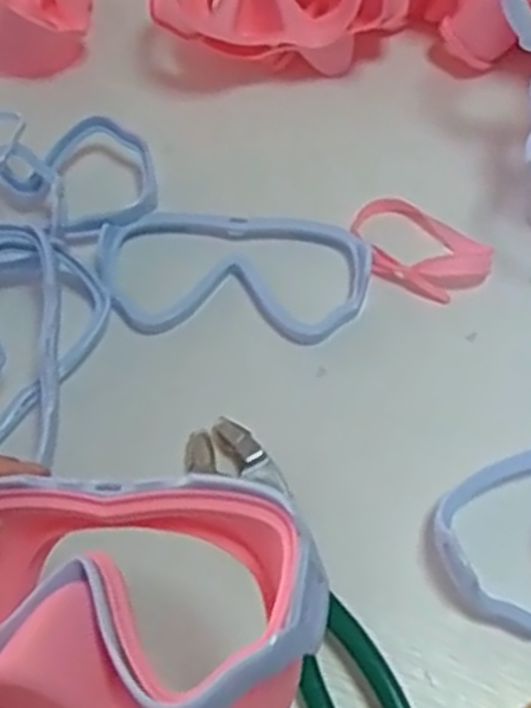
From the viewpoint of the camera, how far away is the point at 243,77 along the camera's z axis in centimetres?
58.0

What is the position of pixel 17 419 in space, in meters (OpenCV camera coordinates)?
(-0.130, 0.034, 0.471)

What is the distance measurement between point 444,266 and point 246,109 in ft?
0.557

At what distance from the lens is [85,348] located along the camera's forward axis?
1.607 ft

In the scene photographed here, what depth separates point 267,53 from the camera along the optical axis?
58.1 centimetres

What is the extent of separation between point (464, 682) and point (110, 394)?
22.5 cm

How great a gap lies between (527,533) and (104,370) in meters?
0.232

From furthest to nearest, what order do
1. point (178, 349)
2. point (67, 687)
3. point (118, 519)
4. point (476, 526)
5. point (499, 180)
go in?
1. point (499, 180)
2. point (178, 349)
3. point (476, 526)
4. point (118, 519)
5. point (67, 687)

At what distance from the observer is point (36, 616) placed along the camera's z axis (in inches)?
10.94

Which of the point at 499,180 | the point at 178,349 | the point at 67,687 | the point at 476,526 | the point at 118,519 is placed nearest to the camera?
the point at 67,687

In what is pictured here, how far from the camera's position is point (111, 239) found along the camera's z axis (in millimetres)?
513

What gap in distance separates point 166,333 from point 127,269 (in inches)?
1.98

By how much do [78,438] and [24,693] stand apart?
0.718ft

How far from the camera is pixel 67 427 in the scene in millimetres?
476

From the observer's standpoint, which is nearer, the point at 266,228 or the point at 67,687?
the point at 67,687

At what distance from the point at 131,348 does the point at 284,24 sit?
240mm

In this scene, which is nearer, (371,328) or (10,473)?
(10,473)

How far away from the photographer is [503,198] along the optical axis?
55.5 centimetres

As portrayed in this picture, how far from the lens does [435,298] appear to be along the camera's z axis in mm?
517

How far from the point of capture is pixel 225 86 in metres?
0.578

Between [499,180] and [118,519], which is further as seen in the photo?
[499,180]

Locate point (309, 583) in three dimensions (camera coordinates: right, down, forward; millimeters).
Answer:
(13, 67, 274)

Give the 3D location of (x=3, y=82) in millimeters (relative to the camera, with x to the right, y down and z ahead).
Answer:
(-176, -182, 583)
